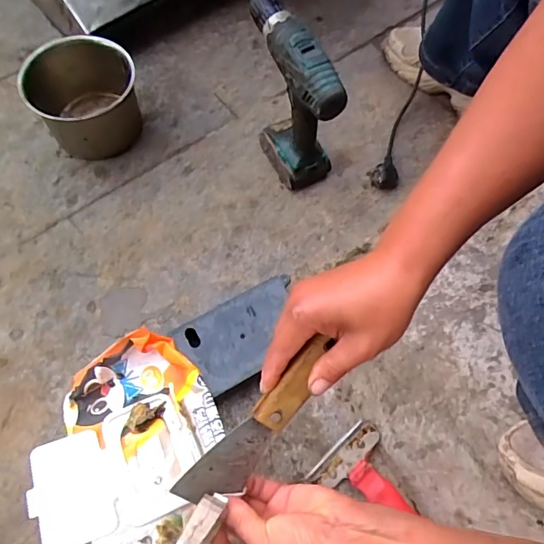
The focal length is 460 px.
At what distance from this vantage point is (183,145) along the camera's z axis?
75.6 cm

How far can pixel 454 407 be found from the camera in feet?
1.700

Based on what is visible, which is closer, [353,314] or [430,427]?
[353,314]

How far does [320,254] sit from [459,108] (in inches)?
14.81

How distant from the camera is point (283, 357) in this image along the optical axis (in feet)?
1.036

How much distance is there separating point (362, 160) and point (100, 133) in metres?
0.407

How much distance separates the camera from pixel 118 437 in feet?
1.327

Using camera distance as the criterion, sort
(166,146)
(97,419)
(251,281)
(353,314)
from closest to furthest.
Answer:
1. (353,314)
2. (97,419)
3. (251,281)
4. (166,146)

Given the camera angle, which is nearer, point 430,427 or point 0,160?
point 430,427

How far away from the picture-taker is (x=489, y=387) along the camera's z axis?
1.711 ft

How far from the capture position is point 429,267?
29.4 cm

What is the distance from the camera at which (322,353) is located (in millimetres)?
327

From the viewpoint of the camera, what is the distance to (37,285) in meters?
0.658

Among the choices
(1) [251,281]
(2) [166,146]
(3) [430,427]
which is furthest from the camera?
(2) [166,146]

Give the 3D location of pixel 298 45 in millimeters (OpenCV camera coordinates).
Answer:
(32, -272, 554)

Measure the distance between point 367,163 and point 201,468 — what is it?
0.546m

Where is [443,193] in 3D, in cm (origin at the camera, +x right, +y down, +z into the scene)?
(10.7, -4.9, 29.0)

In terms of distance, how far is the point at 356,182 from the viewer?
724mm

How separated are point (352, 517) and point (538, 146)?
0.272 m

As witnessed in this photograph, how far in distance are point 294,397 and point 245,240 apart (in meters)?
0.381

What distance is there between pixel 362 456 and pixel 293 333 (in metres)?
0.316

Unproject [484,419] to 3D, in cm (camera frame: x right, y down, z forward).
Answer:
(23.1, 16.1, 50.4)

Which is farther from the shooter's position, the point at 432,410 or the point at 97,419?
the point at 432,410
